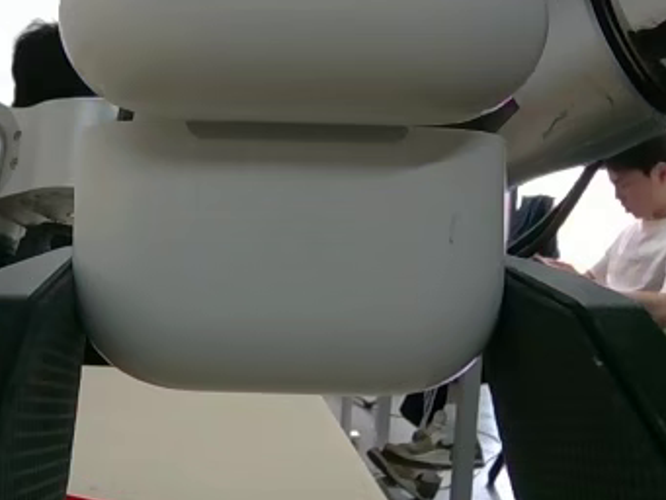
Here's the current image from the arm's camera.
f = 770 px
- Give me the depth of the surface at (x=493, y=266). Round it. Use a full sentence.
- From the viewpoint of this photo, the surface at (x=493, y=266) is 9 centimeters away.
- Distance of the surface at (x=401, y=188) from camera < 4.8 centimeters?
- no
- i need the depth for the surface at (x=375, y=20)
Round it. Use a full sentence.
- The camera sees the surface at (x=375, y=20) at a depth of 7 centimeters.
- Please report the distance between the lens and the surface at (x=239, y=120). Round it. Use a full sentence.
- The surface at (x=239, y=120) sits 8 centimeters from the camera.
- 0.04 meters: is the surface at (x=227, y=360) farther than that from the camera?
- yes
